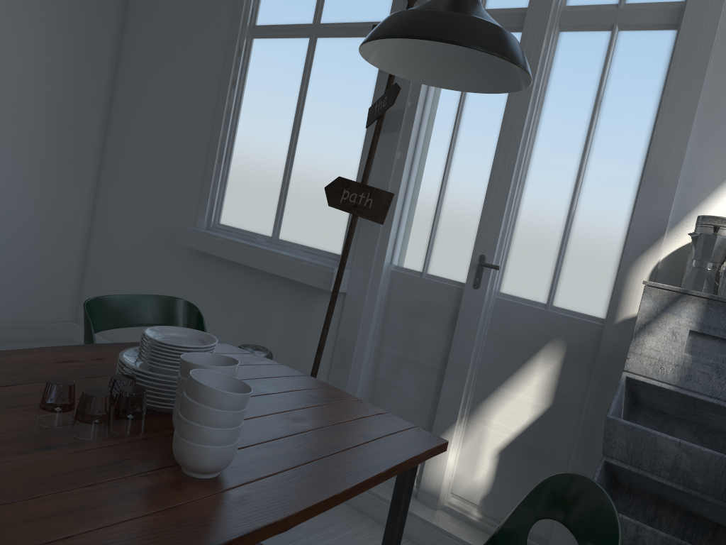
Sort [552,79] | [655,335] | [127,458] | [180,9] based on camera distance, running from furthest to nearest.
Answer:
[180,9]
[552,79]
[655,335]
[127,458]

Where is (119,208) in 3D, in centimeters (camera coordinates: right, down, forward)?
(-200, -62, 516)

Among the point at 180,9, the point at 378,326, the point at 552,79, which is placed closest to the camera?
the point at 552,79

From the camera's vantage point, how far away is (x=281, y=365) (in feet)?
7.99

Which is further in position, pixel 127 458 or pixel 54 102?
pixel 54 102

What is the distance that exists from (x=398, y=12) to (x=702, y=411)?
1686 mm

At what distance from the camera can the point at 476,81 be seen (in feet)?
8.50

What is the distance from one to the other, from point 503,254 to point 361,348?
3.26 feet

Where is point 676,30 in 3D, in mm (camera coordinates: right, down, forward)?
(1363, -1101, 2737)

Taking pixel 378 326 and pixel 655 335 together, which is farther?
pixel 378 326

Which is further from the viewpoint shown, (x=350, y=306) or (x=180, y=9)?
(x=180, y=9)

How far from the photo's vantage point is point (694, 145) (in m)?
2.62

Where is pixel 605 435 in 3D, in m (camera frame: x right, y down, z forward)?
(0.82, 0.51, 2.12)

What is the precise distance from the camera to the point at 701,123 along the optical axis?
8.55 ft

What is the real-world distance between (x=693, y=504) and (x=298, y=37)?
11.3 ft

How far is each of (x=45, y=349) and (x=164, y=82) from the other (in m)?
3.41

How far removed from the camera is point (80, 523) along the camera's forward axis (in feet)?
3.57

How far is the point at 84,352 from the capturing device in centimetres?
204

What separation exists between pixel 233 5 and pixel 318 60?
3.04 ft

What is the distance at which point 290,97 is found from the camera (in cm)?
412

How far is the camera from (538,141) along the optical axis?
10.1 feet

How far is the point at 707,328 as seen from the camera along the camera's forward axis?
1987 mm

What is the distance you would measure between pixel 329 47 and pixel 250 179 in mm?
1021
